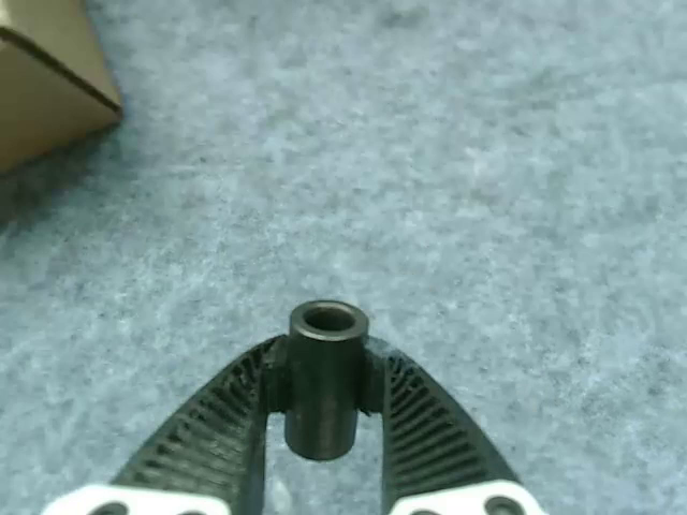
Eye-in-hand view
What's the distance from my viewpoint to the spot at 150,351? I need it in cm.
about 17.0 cm
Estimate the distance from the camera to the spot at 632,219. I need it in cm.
about 15.3 cm
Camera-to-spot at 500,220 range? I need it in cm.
about 15.9 cm
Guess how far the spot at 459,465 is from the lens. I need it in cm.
about 8.3 cm
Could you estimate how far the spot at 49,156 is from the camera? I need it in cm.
about 18.4 cm
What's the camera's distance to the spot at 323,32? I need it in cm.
about 17.4 cm
